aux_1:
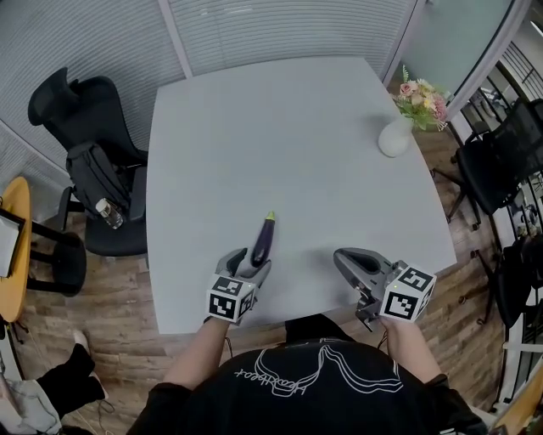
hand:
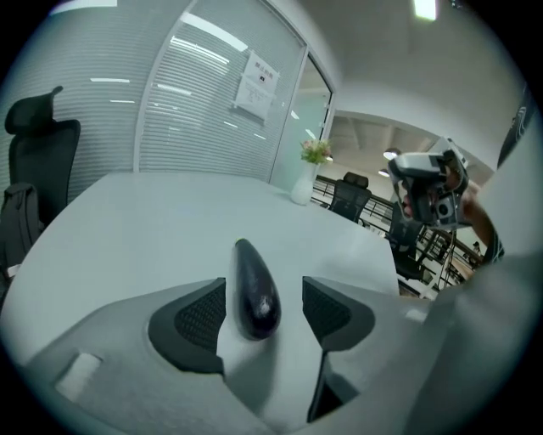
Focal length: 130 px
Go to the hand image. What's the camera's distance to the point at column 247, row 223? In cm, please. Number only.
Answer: 31.3
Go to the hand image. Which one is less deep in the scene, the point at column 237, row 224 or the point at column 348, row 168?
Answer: point at column 237, row 224
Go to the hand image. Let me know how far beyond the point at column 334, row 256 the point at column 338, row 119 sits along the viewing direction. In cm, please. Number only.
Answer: 340.9
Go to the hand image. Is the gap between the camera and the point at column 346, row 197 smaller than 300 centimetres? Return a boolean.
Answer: True
